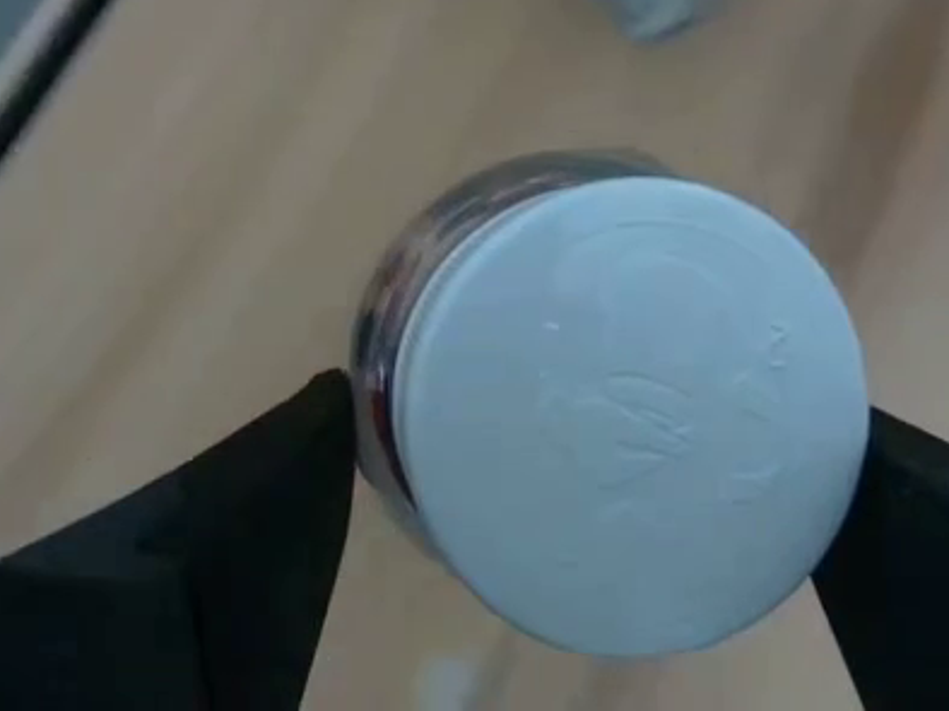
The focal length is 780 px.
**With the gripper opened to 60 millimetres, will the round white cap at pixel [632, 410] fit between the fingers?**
yes

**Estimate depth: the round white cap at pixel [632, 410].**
~7.6 centimetres

